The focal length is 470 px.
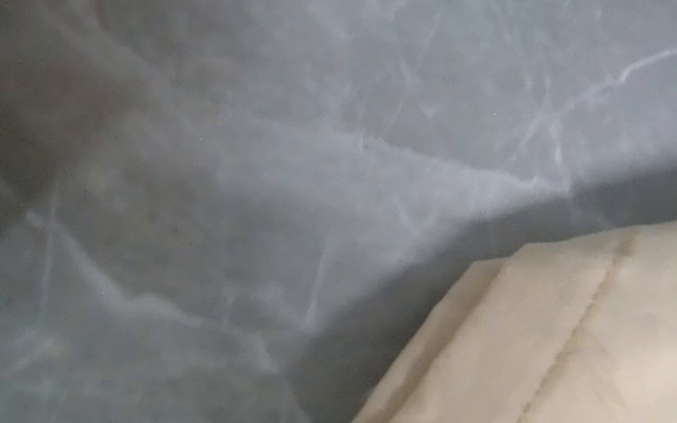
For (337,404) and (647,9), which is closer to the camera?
(337,404)

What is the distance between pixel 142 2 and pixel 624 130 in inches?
5.84

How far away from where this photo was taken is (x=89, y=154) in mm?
123

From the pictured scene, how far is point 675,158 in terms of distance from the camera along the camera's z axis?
0.157 metres

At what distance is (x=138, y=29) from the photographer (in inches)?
5.23

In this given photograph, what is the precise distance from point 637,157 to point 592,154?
16mm

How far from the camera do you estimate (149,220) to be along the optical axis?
12.3 cm

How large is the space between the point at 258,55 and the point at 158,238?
0.055 m

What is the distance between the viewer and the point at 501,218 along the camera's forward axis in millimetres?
141

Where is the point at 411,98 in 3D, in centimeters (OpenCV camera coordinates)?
(2.1, -3.0, 14.4)

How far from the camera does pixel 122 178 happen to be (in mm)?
124

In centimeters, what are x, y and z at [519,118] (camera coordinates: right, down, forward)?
(5.5, -2.5, 14.9)

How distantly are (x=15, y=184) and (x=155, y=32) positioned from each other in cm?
5.2

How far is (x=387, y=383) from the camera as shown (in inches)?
4.83

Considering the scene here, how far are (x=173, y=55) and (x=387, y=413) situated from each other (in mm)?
107

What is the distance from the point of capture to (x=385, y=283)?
0.131 metres

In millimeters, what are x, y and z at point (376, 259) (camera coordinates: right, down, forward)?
(10, 13, 132)

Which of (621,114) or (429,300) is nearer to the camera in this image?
(429,300)

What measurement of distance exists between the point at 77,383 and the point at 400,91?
11.5 cm

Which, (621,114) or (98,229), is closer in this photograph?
(98,229)

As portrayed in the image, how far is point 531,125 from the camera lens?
0.150 metres
